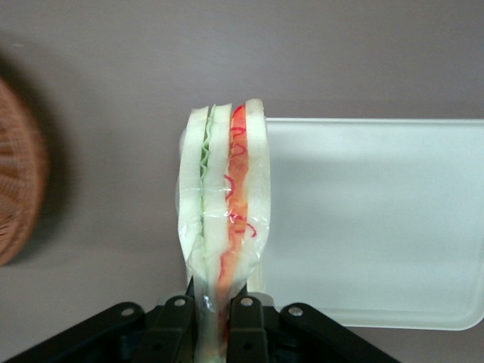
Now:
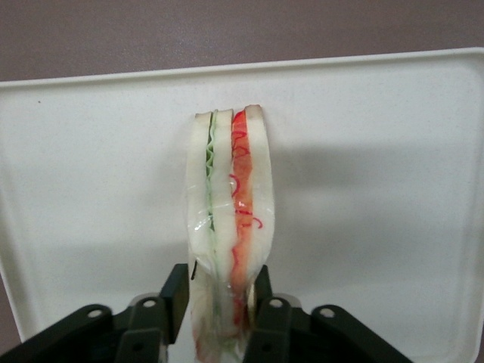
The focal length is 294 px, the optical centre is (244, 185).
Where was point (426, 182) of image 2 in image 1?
[465, 197]
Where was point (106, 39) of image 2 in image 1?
[277, 94]
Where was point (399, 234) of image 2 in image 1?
[443, 228]
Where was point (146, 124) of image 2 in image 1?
[292, 147]
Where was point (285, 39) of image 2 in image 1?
[387, 103]
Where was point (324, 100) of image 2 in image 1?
[406, 141]
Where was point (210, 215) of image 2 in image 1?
moved
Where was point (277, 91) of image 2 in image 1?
[378, 134]
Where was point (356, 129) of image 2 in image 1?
[423, 161]
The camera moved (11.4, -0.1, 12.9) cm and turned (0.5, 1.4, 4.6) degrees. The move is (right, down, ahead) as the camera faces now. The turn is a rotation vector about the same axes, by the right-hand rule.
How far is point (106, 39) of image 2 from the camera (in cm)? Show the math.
In image 1: (277, 94)
Lens distortion: small
With the camera's turn undone = (277, 94) rotated by (-0.5, -1.4, -4.6) degrees = (262, 95)
Disparity in x = 262 − 106 = 156 px
Pixels from centre = 262 − 244 = 18 px
Depth = (focal length × move right − pixels from centre × move ahead) / disparity = (294 × 11.4 − 18 × 12.9) / 156 = (3351.6 − 232.2) / 156 = 3119.4 / 156 = 20.0 cm
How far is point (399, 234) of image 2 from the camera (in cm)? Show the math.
In image 1: (443, 228)
Lens distortion: small
With the camera's turn undone = (443, 228) rotated by (-0.5, -1.4, -4.6) degrees = (436, 214)
Disparity in x = 436 − 399 = 37 px
Pixels from centre = 436 − 244 = 192 px
Depth = (focal length × move right − pixels from centre × move ahead) / disparity = (294 × 11.4 − 192 × 12.9) / 37 = (3351.6 − 2476.8) / 37 = 874.8 / 37 = 23.6 cm
